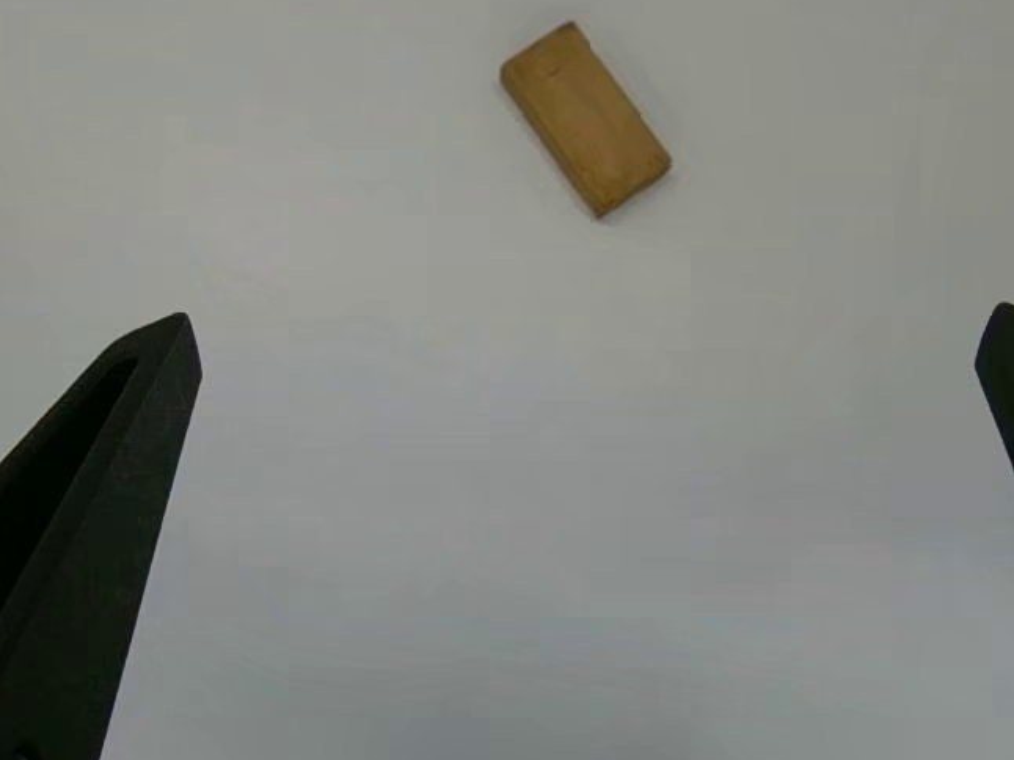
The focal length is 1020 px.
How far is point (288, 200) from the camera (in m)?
0.363
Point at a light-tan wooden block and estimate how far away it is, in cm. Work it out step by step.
Position in the image: (584, 116)
Edge pixels: (532, 46), (636, 192)
Size in the image = √((636 - 532)² + (192 - 46)²) = 179 px
Real size ≈ 6.3 cm
Depth = focal length · real size / size in the image = 1020 · 6.3 / 179 = 35.9 cm
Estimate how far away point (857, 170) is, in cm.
37.2
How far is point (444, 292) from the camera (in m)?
0.362
